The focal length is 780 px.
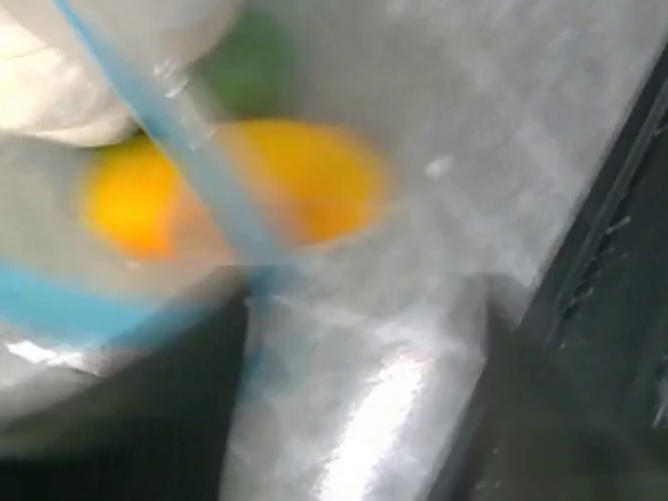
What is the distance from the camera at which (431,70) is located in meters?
0.381

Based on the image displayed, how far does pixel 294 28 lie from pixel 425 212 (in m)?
0.112

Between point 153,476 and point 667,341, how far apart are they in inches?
14.14

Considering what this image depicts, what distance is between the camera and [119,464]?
8.1 centimetres

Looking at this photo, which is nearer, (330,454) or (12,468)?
(12,468)

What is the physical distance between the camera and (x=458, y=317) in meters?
0.393

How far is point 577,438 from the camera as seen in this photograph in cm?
7.3

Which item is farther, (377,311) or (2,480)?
(377,311)

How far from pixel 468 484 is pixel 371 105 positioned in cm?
19.9

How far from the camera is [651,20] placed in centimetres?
38.3

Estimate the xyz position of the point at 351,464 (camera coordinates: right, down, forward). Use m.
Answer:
(0.010, 0.107, 0.398)

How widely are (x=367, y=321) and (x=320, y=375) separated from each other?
0.035m

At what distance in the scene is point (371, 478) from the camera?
15.70 inches

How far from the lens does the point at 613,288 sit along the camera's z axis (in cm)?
39.2

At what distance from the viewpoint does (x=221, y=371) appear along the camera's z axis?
12.3cm

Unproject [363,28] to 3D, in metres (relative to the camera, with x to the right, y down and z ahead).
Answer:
(0.015, -0.110, 0.378)

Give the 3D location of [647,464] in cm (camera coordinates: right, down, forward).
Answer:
(2.5, 1.7, 6.2)

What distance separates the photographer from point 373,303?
1.282ft

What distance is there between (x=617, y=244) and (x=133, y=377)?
13.44 inches

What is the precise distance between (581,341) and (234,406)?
296mm

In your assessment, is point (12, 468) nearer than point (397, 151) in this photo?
Yes
